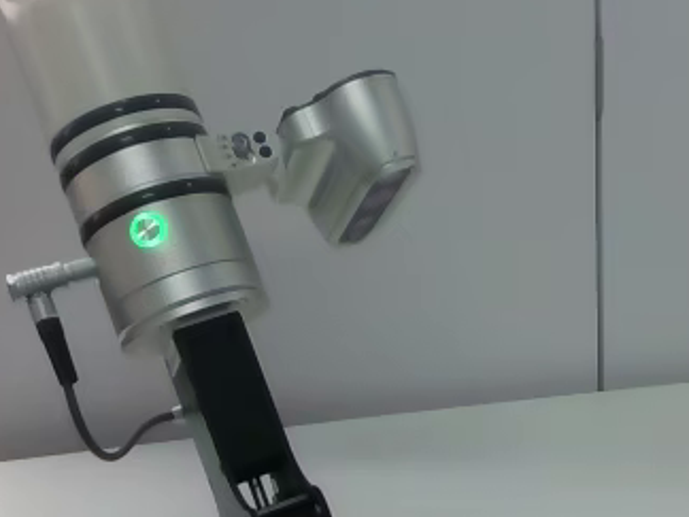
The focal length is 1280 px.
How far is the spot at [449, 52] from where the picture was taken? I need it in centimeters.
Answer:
The distance from the camera to the spot at [449, 52] is 78.0 centimeters.
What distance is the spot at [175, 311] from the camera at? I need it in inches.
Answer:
Seen from the camera, the spot at [175, 311] lies at a depth of 17.4 inches.
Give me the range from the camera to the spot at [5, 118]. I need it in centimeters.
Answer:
The distance between the lens and the spot at [5, 118] is 76.8 centimeters.
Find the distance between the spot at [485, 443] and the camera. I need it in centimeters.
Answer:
The spot at [485, 443] lies at roughly 75.8 centimeters from the camera.
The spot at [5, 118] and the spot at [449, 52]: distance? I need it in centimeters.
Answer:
The distance of the spot at [5, 118] from the spot at [449, 52] is about 26.4 centimeters.
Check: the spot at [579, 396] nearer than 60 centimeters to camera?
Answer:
Nope.
